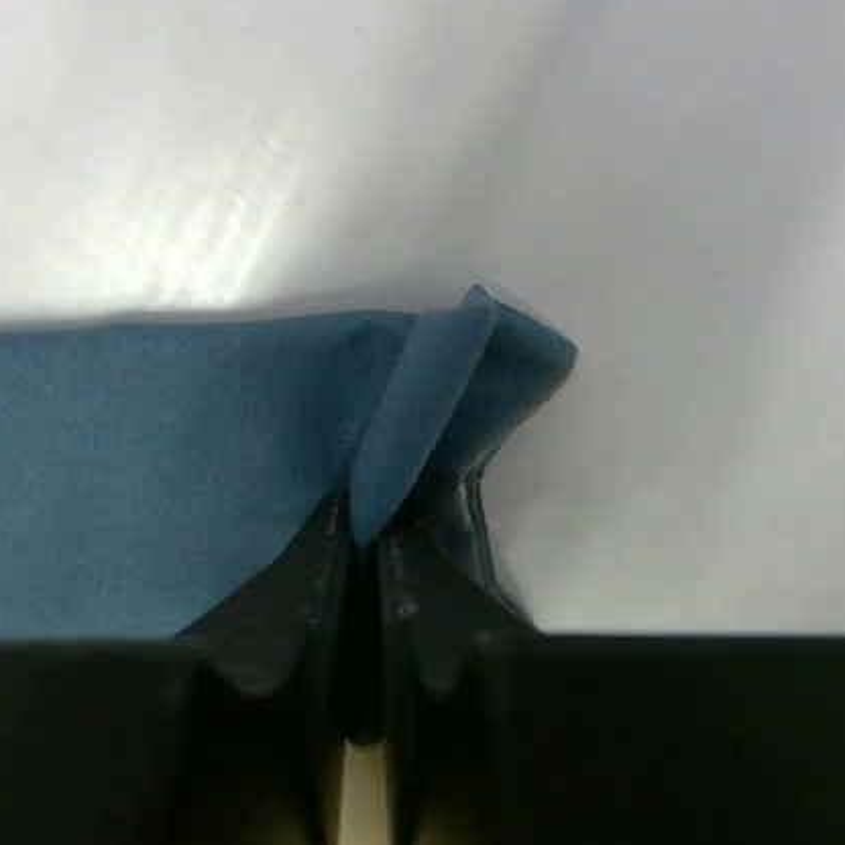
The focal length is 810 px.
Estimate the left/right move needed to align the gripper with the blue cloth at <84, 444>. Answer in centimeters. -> 5.0 to the left
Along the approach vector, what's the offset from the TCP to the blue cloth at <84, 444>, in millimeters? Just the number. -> 5
